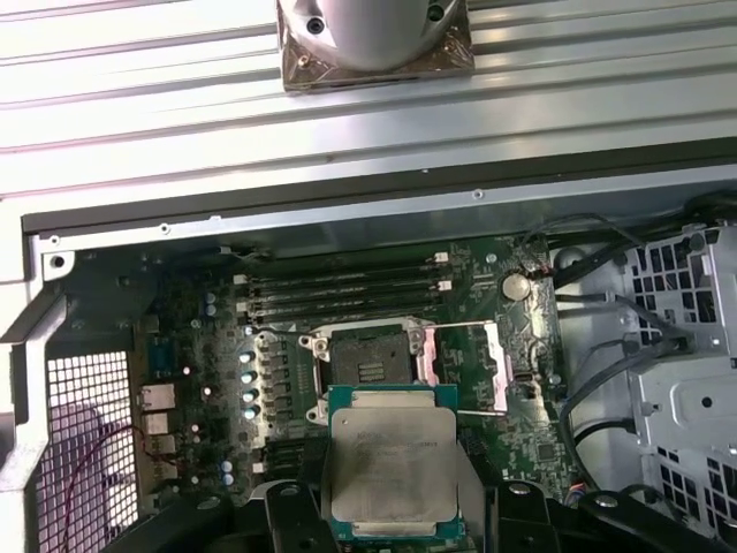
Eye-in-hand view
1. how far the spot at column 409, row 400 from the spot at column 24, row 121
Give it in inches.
16.0 in
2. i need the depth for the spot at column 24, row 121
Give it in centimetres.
37.5 cm
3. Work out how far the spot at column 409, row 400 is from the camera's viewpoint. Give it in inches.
6.5 in
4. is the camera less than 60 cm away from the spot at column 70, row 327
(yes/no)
yes
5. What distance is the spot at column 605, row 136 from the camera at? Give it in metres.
0.367 m
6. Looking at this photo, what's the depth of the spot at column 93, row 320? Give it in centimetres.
25.1 cm
